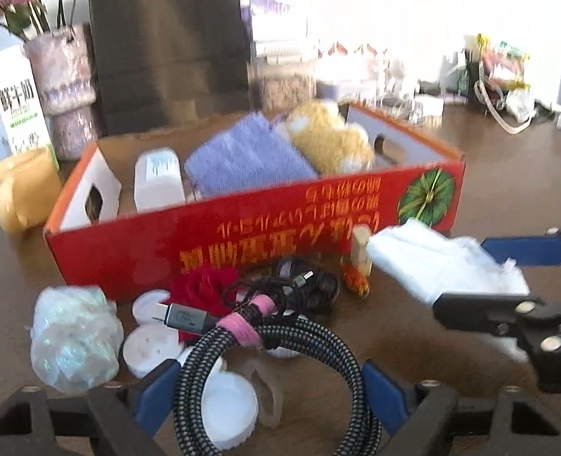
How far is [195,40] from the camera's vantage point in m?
0.581

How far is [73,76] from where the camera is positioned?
0.539 metres

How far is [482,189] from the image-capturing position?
408mm

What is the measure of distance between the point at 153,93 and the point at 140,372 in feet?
1.750

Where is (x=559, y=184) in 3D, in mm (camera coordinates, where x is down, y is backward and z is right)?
(-74, -428, 393)

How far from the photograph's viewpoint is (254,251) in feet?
0.898

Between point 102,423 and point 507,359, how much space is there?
228 mm

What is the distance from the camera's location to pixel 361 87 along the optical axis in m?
0.684

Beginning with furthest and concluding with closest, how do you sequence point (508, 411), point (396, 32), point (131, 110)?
1. point (396, 32)
2. point (131, 110)
3. point (508, 411)

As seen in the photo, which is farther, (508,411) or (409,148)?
(409,148)

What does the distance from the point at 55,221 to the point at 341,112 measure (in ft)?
1.222

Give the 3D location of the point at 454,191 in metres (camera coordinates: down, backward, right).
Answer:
(-0.034, -0.302, 0.149)

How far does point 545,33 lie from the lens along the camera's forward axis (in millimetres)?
840

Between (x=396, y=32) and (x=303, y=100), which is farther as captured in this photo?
(x=396, y=32)

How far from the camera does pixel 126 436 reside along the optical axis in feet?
0.218

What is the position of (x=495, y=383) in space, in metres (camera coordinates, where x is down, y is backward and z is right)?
(0.088, -0.185, 0.129)

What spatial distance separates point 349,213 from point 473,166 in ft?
0.963

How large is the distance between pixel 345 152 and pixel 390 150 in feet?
0.372

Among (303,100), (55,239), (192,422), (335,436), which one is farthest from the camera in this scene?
(303,100)

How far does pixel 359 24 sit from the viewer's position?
2.358 feet

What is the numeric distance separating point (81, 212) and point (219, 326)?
0.208 m

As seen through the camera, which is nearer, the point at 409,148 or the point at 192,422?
the point at 192,422

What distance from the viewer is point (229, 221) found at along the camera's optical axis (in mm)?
254
